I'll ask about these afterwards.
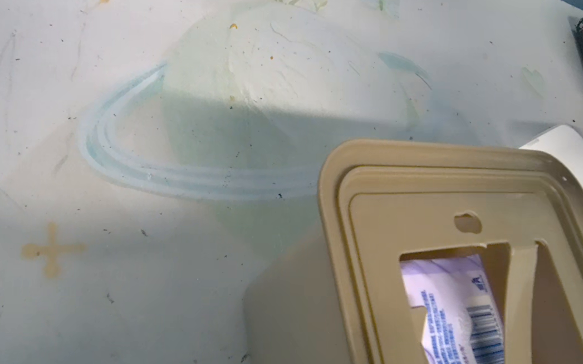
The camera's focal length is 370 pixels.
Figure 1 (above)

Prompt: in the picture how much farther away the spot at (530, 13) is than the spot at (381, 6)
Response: Roughly 0.129 meters

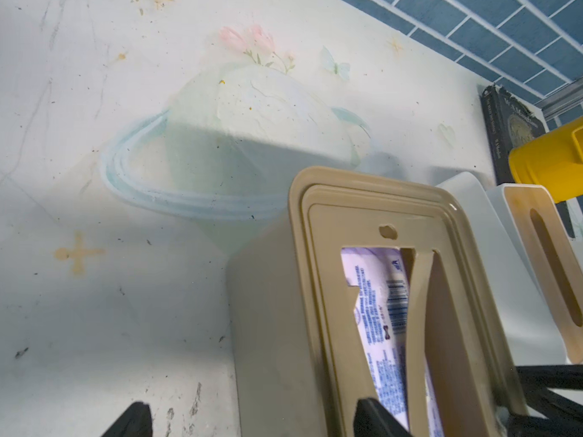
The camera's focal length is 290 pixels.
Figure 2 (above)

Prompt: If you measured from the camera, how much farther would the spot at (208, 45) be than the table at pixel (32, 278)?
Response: Roughly 0.123 meters

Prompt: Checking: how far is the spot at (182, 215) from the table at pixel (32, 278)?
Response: Roughly 0.090 meters

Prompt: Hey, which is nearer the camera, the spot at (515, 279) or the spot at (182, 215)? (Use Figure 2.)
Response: The spot at (182, 215)

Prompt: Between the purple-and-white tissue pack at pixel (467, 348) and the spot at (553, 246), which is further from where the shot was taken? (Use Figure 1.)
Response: The spot at (553, 246)

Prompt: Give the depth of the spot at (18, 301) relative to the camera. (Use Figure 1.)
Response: Roughly 0.146 meters

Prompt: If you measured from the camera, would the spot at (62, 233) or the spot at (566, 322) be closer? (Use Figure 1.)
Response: The spot at (566, 322)

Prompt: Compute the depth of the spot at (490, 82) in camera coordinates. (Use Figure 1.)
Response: Roughly 0.377 meters

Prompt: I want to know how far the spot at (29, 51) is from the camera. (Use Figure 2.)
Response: Roughly 0.172 meters

